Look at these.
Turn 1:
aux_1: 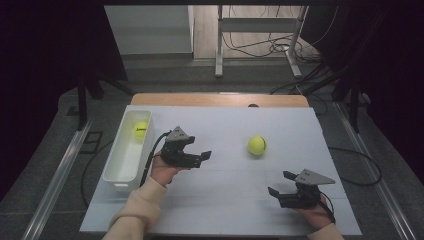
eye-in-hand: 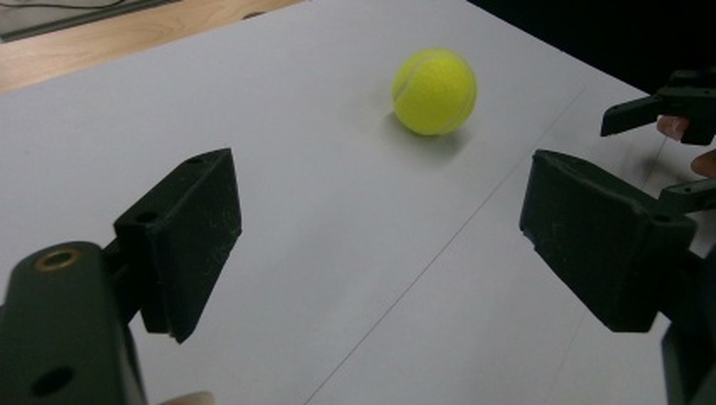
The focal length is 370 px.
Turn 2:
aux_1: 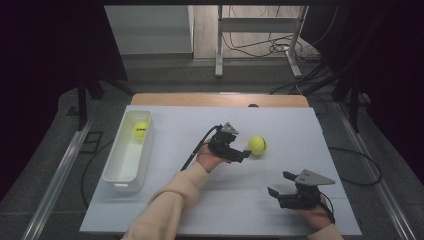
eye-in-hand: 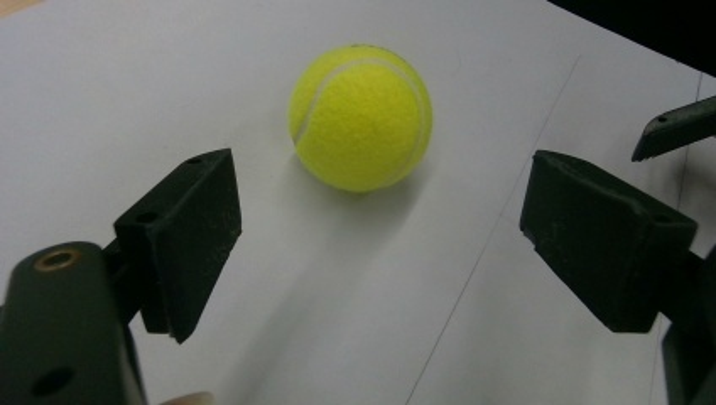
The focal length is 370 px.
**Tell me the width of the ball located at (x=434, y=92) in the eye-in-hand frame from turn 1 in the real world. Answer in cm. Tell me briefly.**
Looks like 6.4 centimetres.

